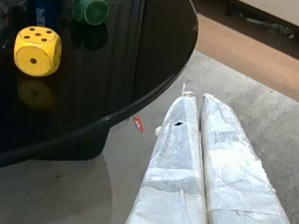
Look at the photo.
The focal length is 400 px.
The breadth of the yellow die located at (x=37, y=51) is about 58 mm.
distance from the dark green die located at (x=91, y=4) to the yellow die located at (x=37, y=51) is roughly 174 mm
